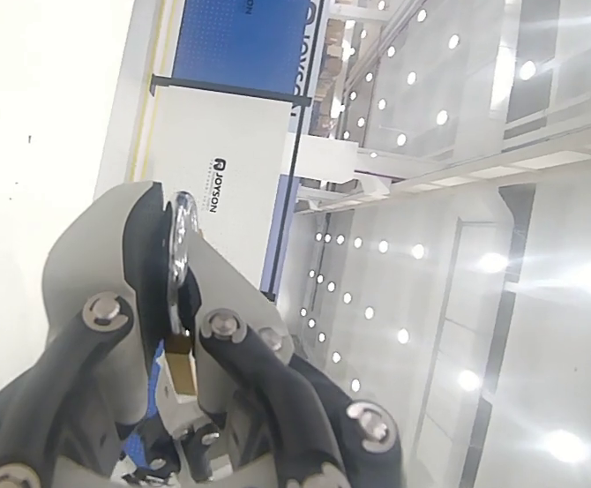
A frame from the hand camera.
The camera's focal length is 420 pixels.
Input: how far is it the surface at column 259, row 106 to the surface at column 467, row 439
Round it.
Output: 4.5 metres
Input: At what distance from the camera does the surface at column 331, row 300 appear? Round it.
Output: 8.4 metres
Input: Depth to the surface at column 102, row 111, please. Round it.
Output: 0.5 metres
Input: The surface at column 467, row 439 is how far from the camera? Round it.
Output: 5.4 metres
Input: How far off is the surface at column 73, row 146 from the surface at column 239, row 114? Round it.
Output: 2.7 metres
